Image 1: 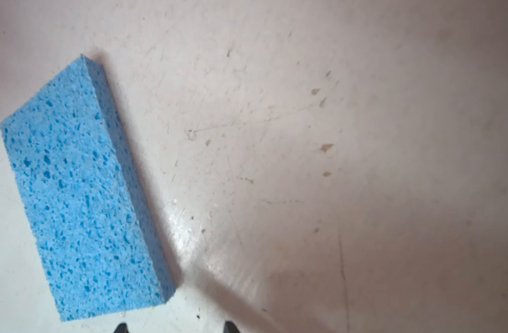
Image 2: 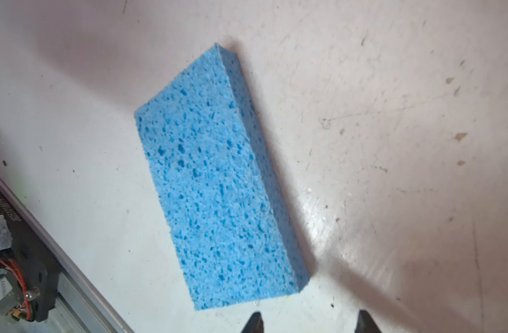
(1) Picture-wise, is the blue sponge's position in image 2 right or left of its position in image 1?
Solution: right
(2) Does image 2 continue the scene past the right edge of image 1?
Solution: no
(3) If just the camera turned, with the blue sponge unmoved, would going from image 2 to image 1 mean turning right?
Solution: yes
